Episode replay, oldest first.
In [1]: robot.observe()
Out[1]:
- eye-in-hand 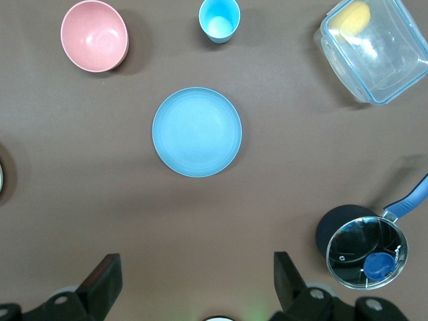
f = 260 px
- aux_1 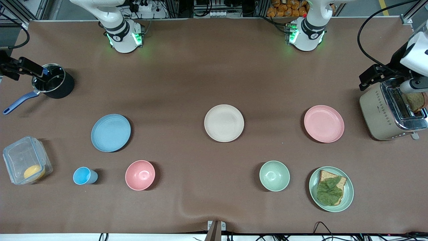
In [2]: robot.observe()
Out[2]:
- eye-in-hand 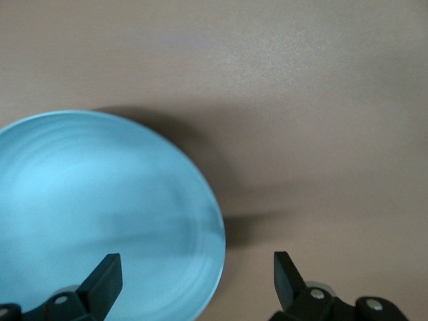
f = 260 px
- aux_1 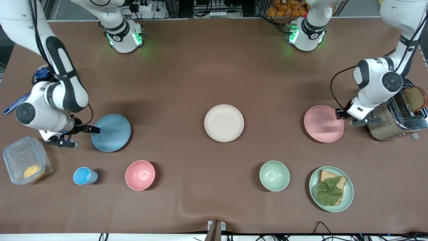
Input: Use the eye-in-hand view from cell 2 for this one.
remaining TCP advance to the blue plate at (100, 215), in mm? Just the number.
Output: 45
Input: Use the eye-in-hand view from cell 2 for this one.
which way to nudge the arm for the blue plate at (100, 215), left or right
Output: left
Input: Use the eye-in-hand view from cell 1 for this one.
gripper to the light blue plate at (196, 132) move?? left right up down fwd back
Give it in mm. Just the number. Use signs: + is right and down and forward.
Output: (-28, -77, 439)
